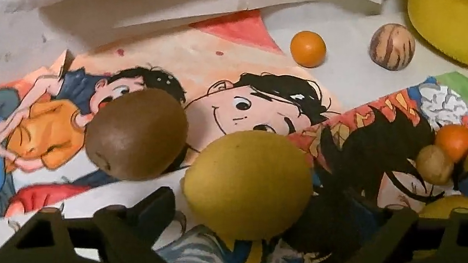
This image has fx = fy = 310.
> Counting items across the picture from one side, which side, right or left, should you count from for the brown kiwi at (137, 135) to be counted before the striped brown ball at (393, 42)?
left
> Suppose a calibration error shifted a marker from the brown kiwi at (137, 135) to the striped brown ball at (393, 42). In which direction is the shift, right or left?
right
> Pulling a blind down over this picture from the top, which disappears first: the striped brown ball at (393, 42) or the smooth yellow fruit at (247, 187)?
the striped brown ball
> Assuming the striped brown ball at (393, 42) and the smooth yellow fruit at (247, 187) were identical in real size, which would cover fewer pixels, the striped brown ball at (393, 42) or the smooth yellow fruit at (247, 187)?
the striped brown ball
> If a depth map placed the striped brown ball at (393, 42) at the distance where the smooth yellow fruit at (247, 187) really is, would the mapped distance for the striped brown ball at (393, 42) be too low or too high?
too low
